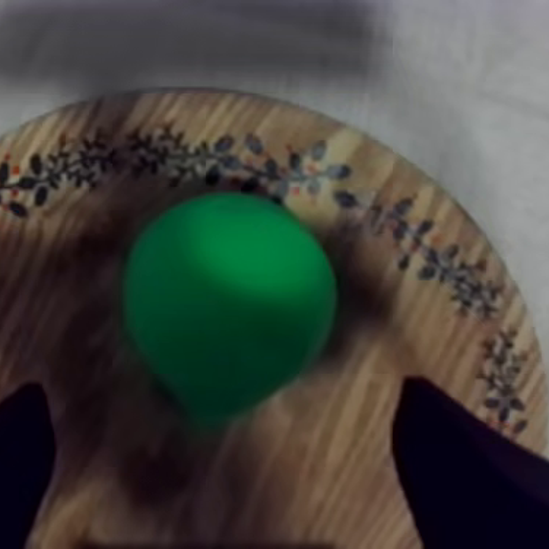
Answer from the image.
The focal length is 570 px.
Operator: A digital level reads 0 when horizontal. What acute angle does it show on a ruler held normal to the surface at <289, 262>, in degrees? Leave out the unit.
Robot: 56
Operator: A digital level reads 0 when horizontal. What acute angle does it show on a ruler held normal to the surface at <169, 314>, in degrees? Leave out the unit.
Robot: 66
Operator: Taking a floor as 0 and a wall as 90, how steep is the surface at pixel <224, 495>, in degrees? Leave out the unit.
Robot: 1
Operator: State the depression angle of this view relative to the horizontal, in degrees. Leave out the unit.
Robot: 80
